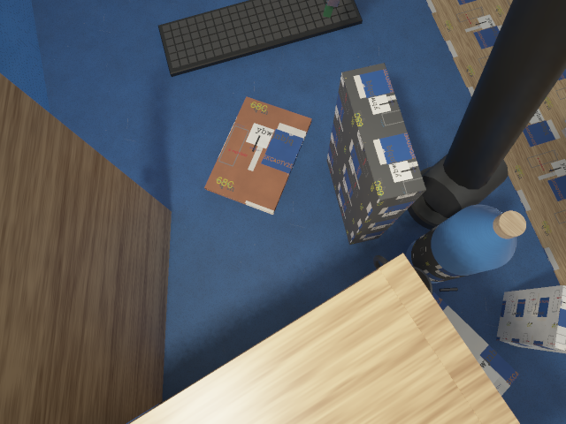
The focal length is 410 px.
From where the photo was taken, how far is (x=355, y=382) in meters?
0.224

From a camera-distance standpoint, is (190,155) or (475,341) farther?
(190,155)

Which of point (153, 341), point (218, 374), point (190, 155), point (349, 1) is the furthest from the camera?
point (349, 1)

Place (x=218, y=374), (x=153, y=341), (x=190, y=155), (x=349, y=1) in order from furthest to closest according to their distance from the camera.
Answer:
(x=349, y=1) > (x=190, y=155) > (x=153, y=341) > (x=218, y=374)

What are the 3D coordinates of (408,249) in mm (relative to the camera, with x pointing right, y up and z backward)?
(235, -71, -763)

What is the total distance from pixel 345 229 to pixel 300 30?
446 millimetres

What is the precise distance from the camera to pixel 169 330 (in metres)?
0.752

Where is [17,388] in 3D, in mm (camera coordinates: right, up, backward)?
(-233, -154, -356)

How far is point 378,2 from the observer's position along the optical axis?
2.989 feet

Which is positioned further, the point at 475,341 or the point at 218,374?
the point at 475,341

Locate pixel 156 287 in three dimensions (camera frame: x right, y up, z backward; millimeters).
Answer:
(-221, -131, -707)

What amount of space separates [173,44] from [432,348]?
85.7 centimetres

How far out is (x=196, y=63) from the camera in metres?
0.876

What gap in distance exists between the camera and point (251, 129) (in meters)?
0.833

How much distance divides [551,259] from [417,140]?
1.147m

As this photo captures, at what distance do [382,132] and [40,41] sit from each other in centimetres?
84.7

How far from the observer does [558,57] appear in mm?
369

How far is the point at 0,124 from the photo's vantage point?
34.5 cm

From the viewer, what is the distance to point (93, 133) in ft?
2.820

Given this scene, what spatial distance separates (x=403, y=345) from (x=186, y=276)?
0.605 meters

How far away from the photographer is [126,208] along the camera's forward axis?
0.596 m

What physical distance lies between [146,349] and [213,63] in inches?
23.32
